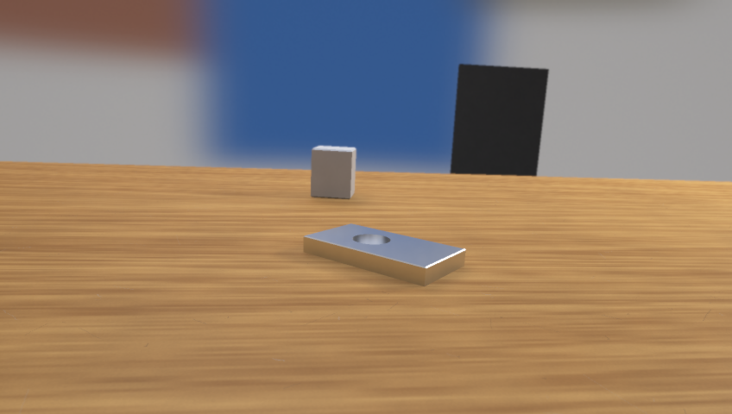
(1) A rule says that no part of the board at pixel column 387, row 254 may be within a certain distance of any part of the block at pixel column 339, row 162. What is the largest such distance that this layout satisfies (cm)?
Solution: 12.1 centimetres.
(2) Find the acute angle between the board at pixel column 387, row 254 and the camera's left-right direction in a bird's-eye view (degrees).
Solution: 37°.
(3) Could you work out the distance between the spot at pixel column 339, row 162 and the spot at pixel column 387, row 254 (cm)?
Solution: 18.5 centimetres.
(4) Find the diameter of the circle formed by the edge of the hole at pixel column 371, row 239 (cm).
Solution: 2.0 centimetres.
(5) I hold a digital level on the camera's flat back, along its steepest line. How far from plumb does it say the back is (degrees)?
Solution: 12°.
